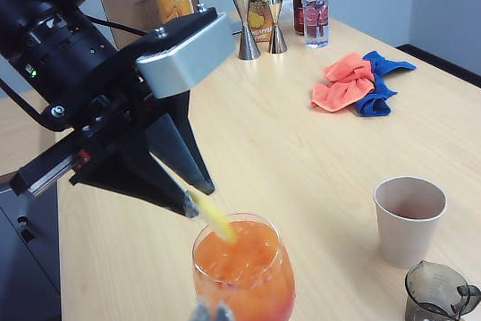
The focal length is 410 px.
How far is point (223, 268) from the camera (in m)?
0.292
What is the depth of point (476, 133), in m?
0.682
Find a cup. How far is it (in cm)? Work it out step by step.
Location: (410, 203)
Endpoints: (378, 226), (439, 217)
Span in the image = √((439 - 378)² + (226 - 217)²) = 62 px
True span ≈ 6.7 cm
Distance from the camera = focal length · true span / span in the image = 410 · 6.7 / 62 = 44.3 cm
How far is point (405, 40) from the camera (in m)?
2.641
